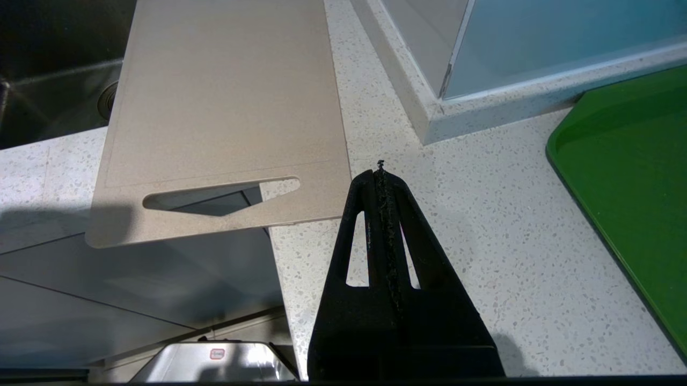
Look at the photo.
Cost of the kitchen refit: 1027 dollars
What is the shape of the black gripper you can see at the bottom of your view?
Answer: It is roughly triangular, tapering to a narrow tip.
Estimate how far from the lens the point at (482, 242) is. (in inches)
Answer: 12.2 in
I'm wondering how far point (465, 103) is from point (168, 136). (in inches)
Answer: 12.1 in
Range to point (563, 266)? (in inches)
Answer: 11.8 in
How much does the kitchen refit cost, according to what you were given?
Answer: 1027 dollars
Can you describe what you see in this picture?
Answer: I see a speckled light countertop with a beige board by a dark sink, a green tray-like item on the right, and my black gripper in front.
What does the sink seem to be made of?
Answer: Metal, likely stainless steel
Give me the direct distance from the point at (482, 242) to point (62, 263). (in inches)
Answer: 18.9 in
